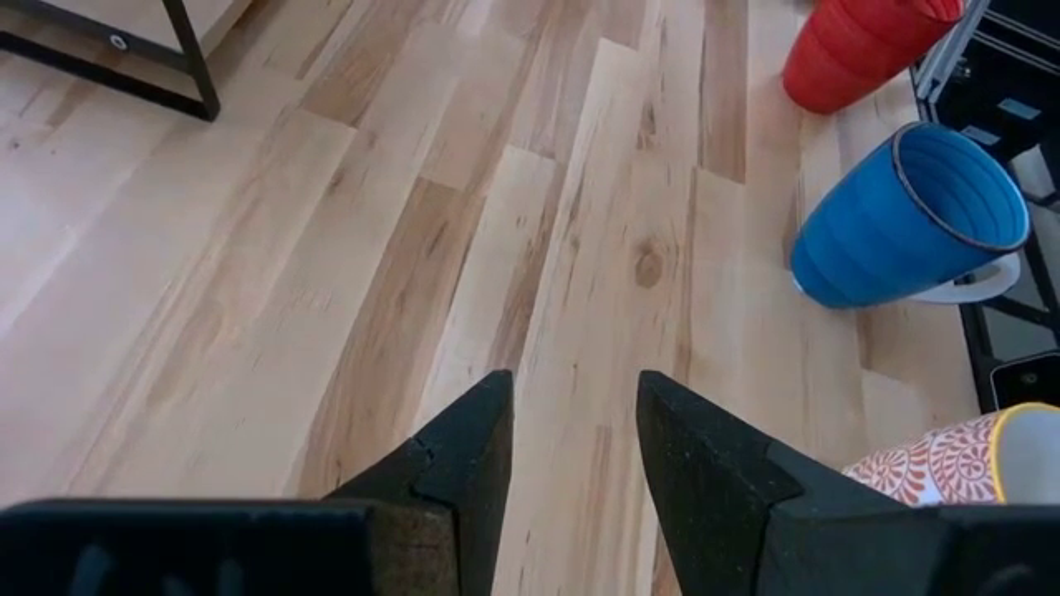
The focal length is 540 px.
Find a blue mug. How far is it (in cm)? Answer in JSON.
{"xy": [921, 217], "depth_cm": 27.5}
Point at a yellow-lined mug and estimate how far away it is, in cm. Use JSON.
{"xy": [984, 461], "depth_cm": 21.1}
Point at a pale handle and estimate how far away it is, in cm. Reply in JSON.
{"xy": [987, 288], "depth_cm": 32.8}
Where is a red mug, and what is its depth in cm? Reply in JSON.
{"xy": [867, 38], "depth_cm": 39.3}
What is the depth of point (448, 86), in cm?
36.2
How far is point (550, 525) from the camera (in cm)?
25.6
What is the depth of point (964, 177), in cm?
31.6
